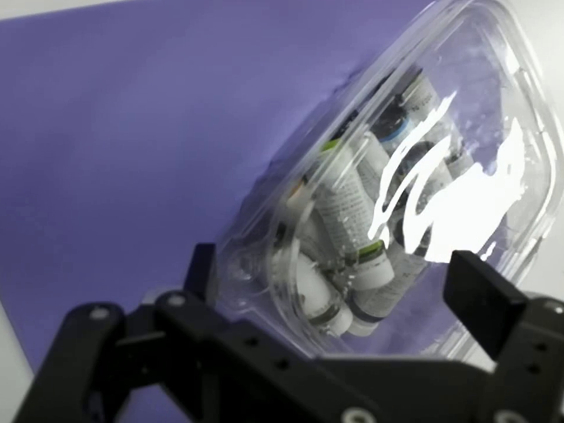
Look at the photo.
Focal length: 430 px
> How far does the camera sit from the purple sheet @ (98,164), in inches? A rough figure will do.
I'd say 7in.
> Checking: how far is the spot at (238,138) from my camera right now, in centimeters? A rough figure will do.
I'd say 22cm.
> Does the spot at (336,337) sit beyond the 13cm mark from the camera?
yep
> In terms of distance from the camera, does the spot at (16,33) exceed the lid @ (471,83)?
nope
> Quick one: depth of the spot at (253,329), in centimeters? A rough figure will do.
It's about 10cm away.
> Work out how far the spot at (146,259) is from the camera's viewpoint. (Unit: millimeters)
It's roughly 207mm from the lens.
